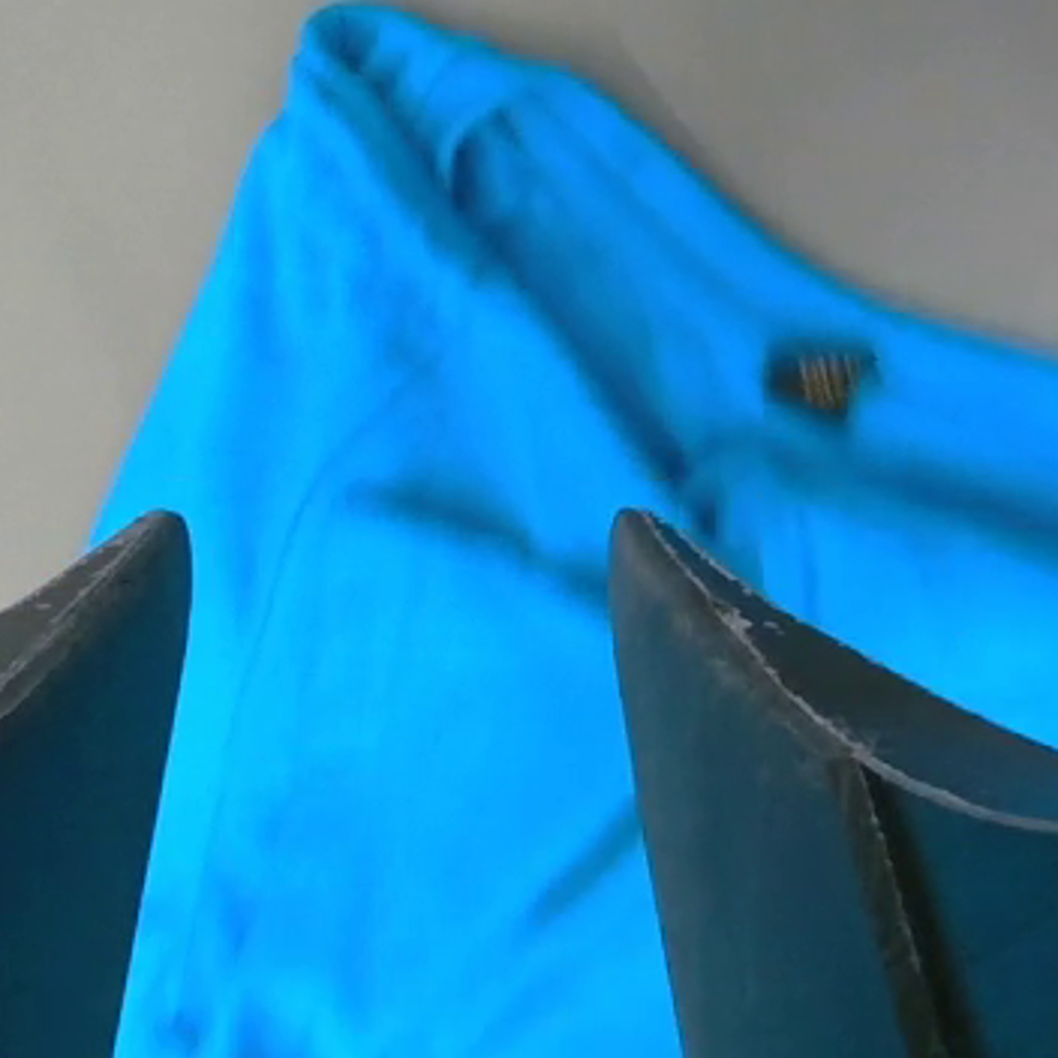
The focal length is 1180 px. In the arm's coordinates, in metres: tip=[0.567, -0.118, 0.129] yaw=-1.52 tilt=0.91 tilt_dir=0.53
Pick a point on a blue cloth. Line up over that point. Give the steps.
Blue cloth: pixel (482, 329)
Spot straight below the gripper: (655, 434)
Offset right in the image ≈ -0.037 m
Offset up in the image ≈ 0.020 m
Image right, in the arm's axes = (cos(yaw), sin(yaw)) = (cos(-1.52), sin(-1.52)) = (0.051, -0.999)
Image up, in the arm's axes = (-sin(yaw), cos(yaw)) = (0.999, 0.051)
Move = offset right × image right + offset up × image up = -0.037 × (0.051, -0.999) + 0.020 × (0.999, 0.051) = (0.018, 0.038) m
New position = tip + move = (0.567, -0.118) + (0.018, 0.038) = (0.585, -0.080) m
Length of the move = √(0.018² + 0.038²) = 0.042 m
Already lined up (within 0.02 m)? 0.042 ≥ 0.02, so no
